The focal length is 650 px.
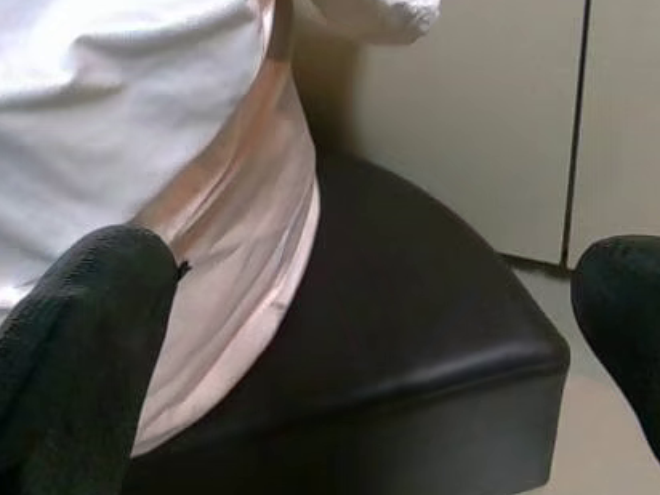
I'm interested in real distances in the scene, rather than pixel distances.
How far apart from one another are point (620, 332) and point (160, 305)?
0.220 ft

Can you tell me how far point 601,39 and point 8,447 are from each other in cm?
50.2

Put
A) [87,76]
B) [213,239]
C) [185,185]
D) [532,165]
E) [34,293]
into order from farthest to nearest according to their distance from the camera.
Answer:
1. [532,165]
2. [213,239]
3. [185,185]
4. [87,76]
5. [34,293]

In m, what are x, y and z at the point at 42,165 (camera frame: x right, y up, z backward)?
(-0.102, 0.029, -0.227)

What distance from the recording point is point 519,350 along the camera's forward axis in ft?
1.36

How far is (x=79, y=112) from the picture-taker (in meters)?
0.22

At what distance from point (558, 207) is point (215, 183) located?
0.43 metres

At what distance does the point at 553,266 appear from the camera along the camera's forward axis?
2.367ft

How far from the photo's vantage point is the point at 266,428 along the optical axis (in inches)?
17.49

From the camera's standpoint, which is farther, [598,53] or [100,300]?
[598,53]

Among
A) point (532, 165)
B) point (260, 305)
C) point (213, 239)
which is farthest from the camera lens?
point (532, 165)

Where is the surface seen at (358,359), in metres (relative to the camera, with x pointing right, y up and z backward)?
(0.019, -0.075, -0.444)

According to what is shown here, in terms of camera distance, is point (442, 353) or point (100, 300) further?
point (442, 353)

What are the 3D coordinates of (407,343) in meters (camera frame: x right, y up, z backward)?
(0.052, -0.064, -0.440)

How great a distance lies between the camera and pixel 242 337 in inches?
16.04

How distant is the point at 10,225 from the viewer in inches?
9.71

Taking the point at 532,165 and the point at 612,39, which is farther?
the point at 532,165

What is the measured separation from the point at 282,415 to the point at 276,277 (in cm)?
10.0

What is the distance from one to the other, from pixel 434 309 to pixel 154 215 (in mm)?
232

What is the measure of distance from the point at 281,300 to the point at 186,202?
145mm

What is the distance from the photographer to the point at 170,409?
407 mm

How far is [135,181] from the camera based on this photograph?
0.822 ft

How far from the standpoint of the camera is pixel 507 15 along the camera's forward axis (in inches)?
19.34
